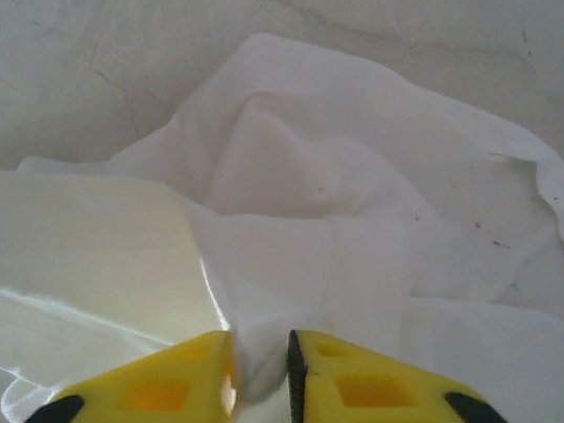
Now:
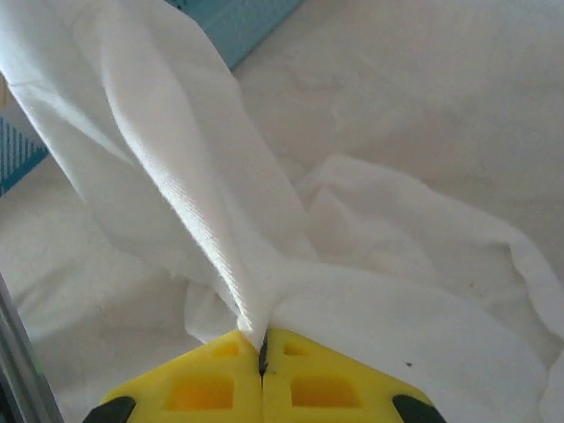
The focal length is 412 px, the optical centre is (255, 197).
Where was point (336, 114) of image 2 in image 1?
out of view
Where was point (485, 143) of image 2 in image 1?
[536, 0]
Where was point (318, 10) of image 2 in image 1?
out of view
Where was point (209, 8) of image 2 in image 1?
out of view
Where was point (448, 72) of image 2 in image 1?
out of view
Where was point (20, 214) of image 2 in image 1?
out of view
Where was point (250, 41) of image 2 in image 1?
out of view
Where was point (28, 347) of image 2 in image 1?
out of view
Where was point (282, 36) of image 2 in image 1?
out of view
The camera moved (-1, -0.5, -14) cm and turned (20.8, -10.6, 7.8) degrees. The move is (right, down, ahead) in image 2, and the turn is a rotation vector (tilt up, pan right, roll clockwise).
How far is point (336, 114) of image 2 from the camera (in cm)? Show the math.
In image 1: out of view, so can't triangulate
Estimated depth ≈ 47.7 cm
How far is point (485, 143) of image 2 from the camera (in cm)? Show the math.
In image 1: (536, 0)
Lens distortion: small
Corrected for the turn = (536, 0) rotated by (-20.8, 10.6, -7.8) degrees = (598, 107)
Shift in x = 598 - 485 = 113 px
Pixels from centre = 598 - 255 = 343 px
Depth = (focal length · move right - pixels from centre · move ahead) / shift = (412 · (-1) - 343 · (-14)) / 113 = (-412 - (-4802)) / 113 = 4390 / 113 = 38.8 cm
